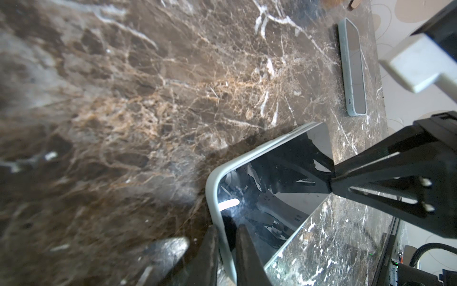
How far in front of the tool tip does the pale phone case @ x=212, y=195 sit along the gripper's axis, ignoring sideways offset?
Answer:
Something like 0.9cm.
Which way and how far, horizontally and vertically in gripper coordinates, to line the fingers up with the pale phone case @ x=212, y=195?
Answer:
Shift 0.7cm left and 2.0cm up.
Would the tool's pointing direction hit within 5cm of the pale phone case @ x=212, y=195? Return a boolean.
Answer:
true
